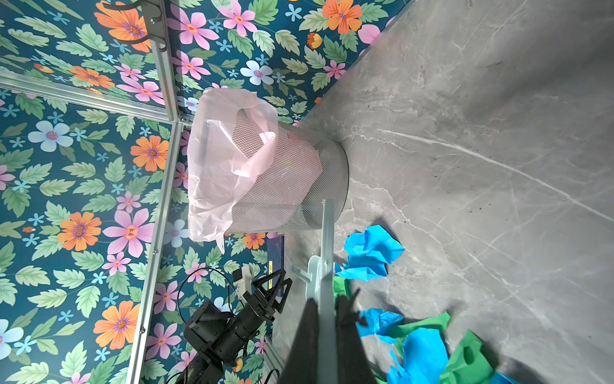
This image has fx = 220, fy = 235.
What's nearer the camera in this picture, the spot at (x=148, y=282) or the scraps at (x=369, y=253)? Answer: The scraps at (x=369, y=253) are closest.
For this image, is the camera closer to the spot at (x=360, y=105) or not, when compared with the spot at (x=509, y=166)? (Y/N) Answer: N
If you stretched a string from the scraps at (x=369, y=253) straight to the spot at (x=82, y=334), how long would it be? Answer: Looks like 833 millimetres.
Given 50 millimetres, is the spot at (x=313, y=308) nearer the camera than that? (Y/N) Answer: N
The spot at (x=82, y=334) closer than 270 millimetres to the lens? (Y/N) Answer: N
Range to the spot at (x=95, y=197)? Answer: Roughly 715 millimetres.
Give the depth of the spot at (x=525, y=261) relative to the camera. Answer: That's 192 millimetres.
